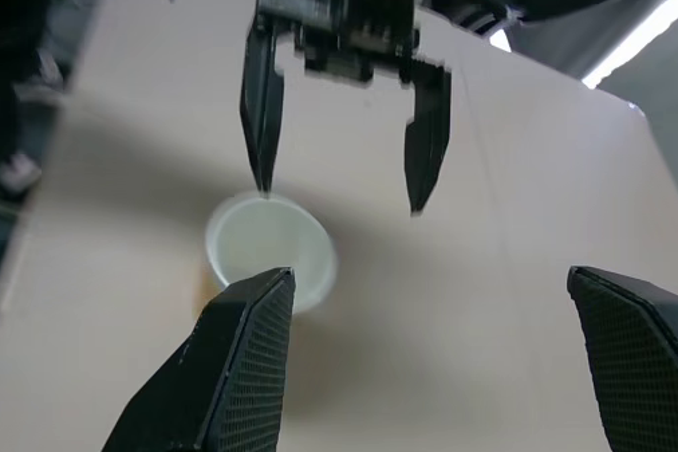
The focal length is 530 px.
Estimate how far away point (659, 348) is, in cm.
7.2
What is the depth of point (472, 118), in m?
0.639
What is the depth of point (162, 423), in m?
0.062
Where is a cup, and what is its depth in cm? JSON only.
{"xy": [257, 235], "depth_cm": 34.4}
